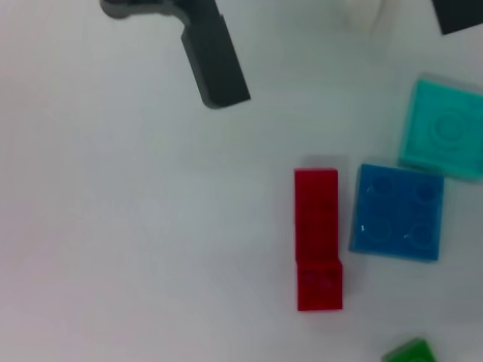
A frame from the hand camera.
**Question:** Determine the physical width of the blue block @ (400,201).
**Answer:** about 0.031 metres

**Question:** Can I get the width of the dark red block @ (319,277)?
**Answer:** about 0.015 metres

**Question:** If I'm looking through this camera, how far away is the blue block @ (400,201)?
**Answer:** about 0.227 metres

